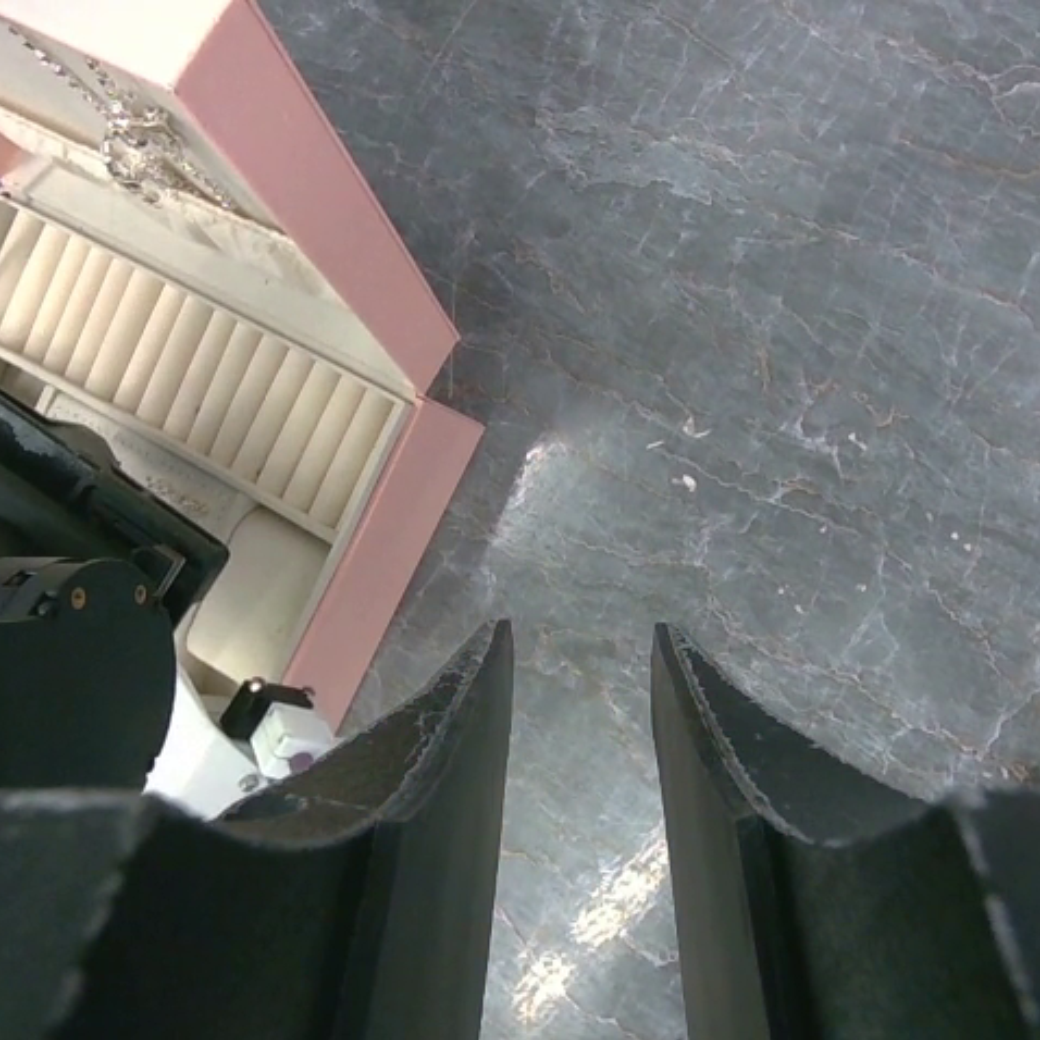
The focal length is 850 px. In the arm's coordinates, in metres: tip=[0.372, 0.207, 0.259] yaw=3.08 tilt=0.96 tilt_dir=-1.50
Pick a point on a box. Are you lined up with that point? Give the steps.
Box: pixel (183, 277)
Spot straight below the gripper: (684, 611)
Error right in the image: about -0.200 m
Error up in the image: about 0.140 m
Image right, in the arm's axes = (cos(yaw), sin(yaw)) = (cos(3.08), sin(3.08)) = (-0.998, 0.062)
Image up, in the arm's axes = (-sin(yaw), cos(yaw)) = (-0.062, -0.998)
Move = error right * image right + error up * image up = -0.200 * (-0.998, 0.062) + 0.140 * (-0.062, -0.998) = (0.191, -0.152) m
Target = tip + move = (0.372, 0.207) + (0.191, -0.152) = (0.563, 0.055) m
Length of the move = sqrt(0.191^2 + (-0.152)^2) = 0.244 m
Lined up (within 0.02 m)? 0.244 >= 0.02, so no
